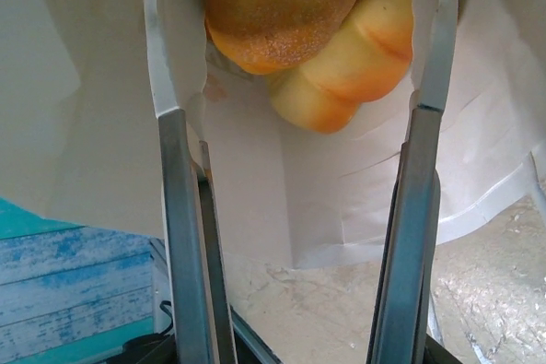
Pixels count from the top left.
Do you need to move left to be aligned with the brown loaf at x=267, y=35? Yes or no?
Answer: yes
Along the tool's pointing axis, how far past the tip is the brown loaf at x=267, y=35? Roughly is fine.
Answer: 7 cm
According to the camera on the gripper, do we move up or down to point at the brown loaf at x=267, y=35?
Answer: up
